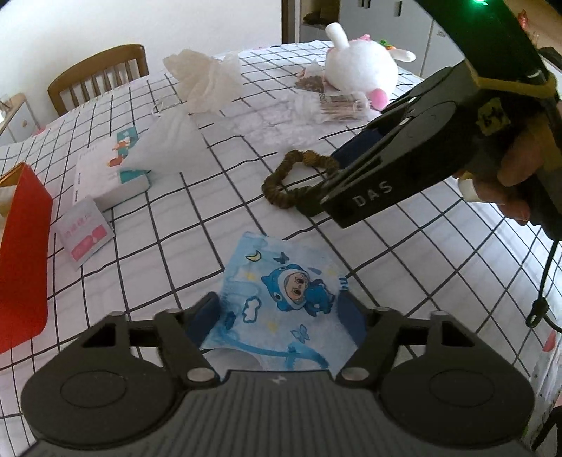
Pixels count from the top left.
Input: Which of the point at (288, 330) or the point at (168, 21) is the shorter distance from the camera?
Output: point at (288, 330)
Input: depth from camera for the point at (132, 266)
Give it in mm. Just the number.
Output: 179
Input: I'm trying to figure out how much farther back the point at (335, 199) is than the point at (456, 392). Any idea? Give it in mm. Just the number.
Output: 86
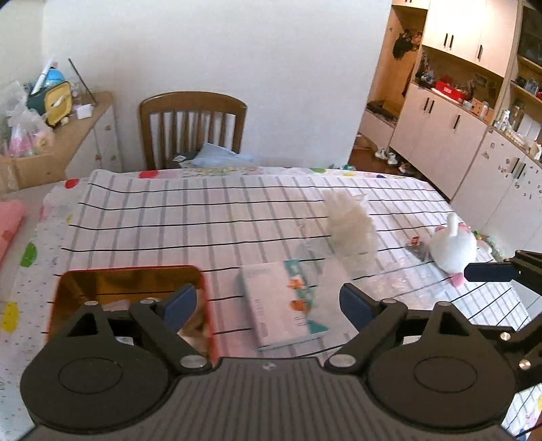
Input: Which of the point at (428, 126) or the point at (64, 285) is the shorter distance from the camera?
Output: point at (64, 285)
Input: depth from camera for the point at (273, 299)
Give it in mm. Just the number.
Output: 298
